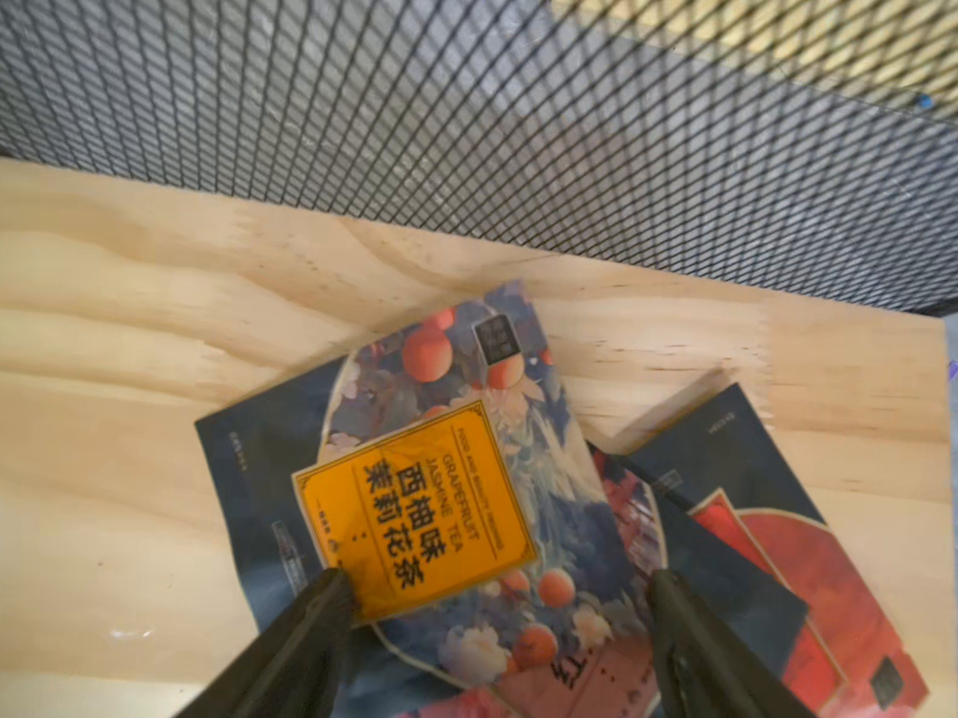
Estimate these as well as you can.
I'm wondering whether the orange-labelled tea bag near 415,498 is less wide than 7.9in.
Yes.

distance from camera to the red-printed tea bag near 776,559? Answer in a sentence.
From where the picture was taken, the red-printed tea bag near 776,559 is about 4.2in away.

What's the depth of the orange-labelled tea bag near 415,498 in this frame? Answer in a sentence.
Seen from the camera, the orange-labelled tea bag near 415,498 lies at a depth of 3.9in.

